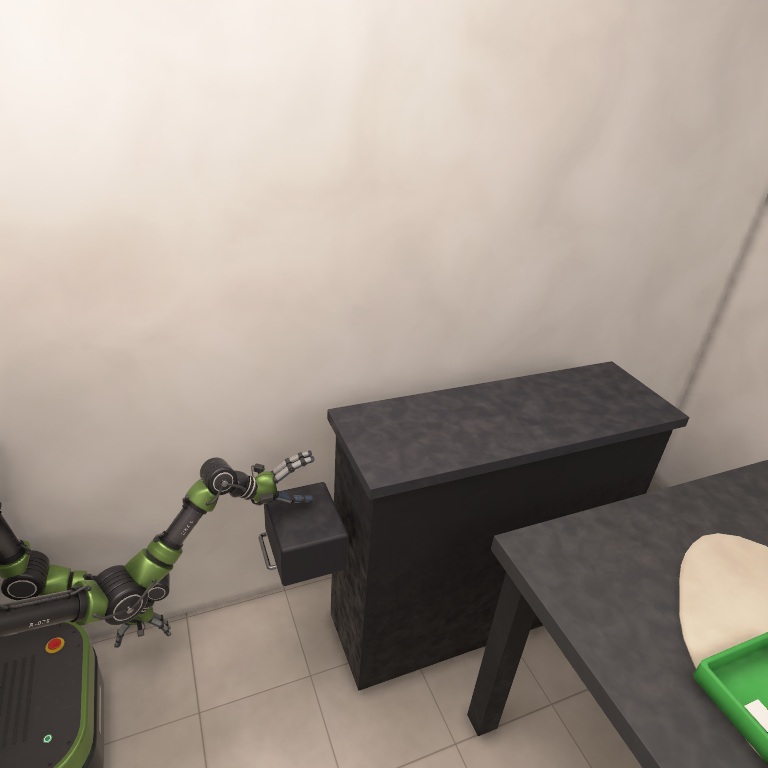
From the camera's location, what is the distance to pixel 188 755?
165.3 cm

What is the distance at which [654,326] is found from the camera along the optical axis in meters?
2.18

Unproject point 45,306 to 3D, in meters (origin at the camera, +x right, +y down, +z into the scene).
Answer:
(-0.783, -0.179, 1.328)

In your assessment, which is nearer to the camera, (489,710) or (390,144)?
(390,144)

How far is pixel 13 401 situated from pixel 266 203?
2.596ft

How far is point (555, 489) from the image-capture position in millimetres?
1664

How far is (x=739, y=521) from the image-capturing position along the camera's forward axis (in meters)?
1.50

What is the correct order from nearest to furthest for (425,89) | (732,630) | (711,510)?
(732,630)
(425,89)
(711,510)

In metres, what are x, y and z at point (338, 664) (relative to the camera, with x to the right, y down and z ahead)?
(-0.152, 0.935, 1.915)

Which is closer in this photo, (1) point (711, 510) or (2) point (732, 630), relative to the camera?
(2) point (732, 630)

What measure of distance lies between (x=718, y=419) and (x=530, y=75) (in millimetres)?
1619

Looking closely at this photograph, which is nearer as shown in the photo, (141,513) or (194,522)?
(194,522)

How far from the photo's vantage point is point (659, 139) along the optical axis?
1.73 meters

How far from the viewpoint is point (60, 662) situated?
5.235 ft

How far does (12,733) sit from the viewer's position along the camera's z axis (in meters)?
1.44

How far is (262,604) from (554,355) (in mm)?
1387

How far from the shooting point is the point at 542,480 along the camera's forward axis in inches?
63.65

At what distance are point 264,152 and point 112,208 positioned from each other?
362mm

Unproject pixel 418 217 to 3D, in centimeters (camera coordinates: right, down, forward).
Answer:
(9.4, -45.4, 156.7)

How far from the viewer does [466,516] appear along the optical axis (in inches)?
61.86

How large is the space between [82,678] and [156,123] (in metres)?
1.44

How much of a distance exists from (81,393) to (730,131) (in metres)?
2.07

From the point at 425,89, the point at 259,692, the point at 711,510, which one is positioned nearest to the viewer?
the point at 425,89
